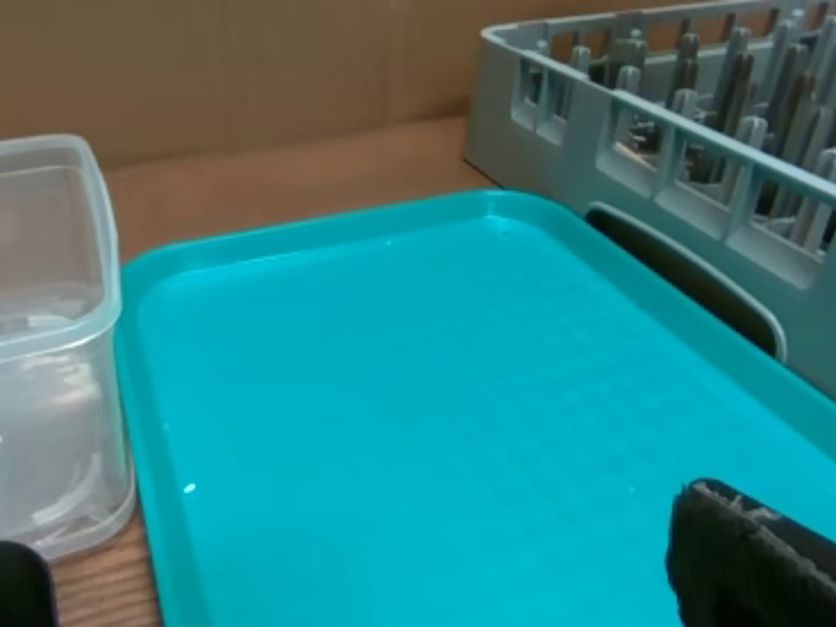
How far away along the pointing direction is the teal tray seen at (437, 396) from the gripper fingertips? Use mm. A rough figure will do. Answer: Looks like 221 mm.
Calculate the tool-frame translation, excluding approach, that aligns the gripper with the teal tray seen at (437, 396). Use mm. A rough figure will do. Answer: It's 57 mm to the right and 152 mm down.
